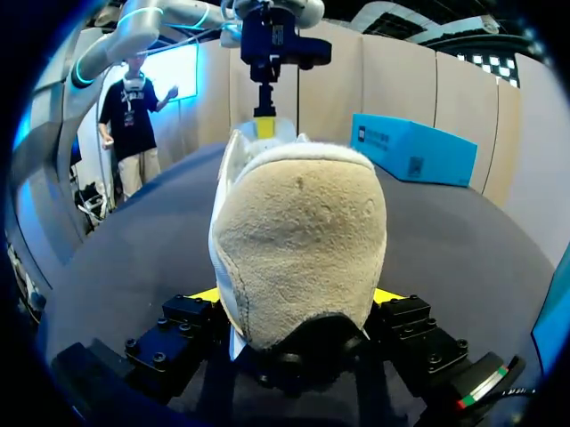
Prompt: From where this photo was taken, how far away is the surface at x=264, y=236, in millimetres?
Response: 62

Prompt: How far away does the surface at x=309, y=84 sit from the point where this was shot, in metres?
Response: 1.31

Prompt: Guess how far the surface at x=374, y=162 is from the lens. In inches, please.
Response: 20

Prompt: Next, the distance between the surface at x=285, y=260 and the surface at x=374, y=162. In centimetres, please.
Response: 52

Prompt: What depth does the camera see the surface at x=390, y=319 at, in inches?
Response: 3

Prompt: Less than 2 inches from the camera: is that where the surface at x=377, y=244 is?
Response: No

